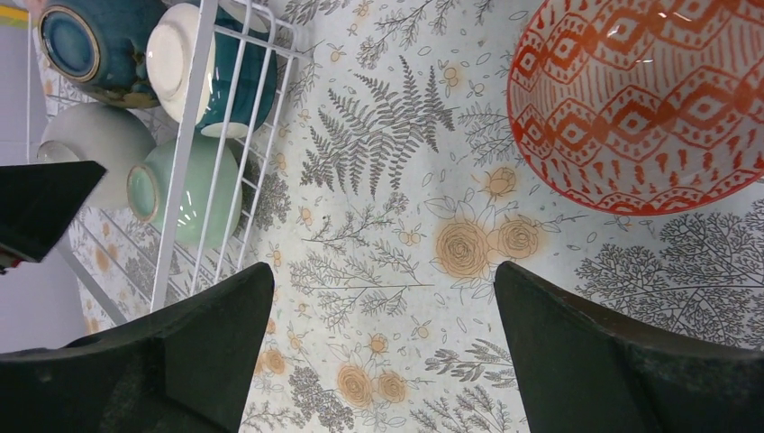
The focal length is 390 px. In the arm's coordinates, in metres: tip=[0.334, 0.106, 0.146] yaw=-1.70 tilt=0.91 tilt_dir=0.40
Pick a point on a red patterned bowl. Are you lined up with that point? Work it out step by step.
Red patterned bowl: pixel (635, 90)
Where the gripper would land if lowered straight down: (498, 224)
Offset right in the picture ≈ 0.076 m
Offset up in the picture ≈ 0.078 m
Picture right, in the arm's axes = (cos(yaw), sin(yaw)) = (cos(-1.70), sin(-1.70)) = (-0.129, -0.992)
Picture up, in the arm's axes = (-sin(yaw), cos(yaw)) = (0.992, -0.129)
Move = offset right * picture right + offset up * picture up = 0.076 * (-0.129, -0.992) + 0.078 * (0.992, -0.129) = (0.068, -0.085) m
New position = tip + move = (0.334, 0.106) + (0.068, -0.085) = (0.402, 0.021) m
Distance to move = sqrt(0.068^2 + (-0.085)^2) = 0.109 m
Lined up (within 0.02 m)? 0.109 >= 0.02, so no
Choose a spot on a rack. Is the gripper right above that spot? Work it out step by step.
Rack: pixel (287, 51)
Where the gripper would land if lowered straight down: (498, 224)
Offset right in the picture ≈ -0.159 m
Offset up in the picture ≈ 0.132 m
Picture right, in the arm's axes = (cos(yaw), sin(yaw)) = (cos(-1.70), sin(-1.70)) = (-0.129, -0.992)
Picture up, in the arm's axes = (-sin(yaw), cos(yaw)) = (0.992, -0.129)
Move = offset right * picture right + offset up * picture up = -0.159 * (-0.129, -0.992) + 0.132 * (0.992, -0.129) = (0.151, 0.141) m
New position = tip + move = (0.334, 0.106) + (0.151, 0.141) = (0.485, 0.247) m
Distance to move = sqrt(0.151^2 + 0.141^2) = 0.207 m
Lined up (within 0.02 m)? 0.207 >= 0.02, so no
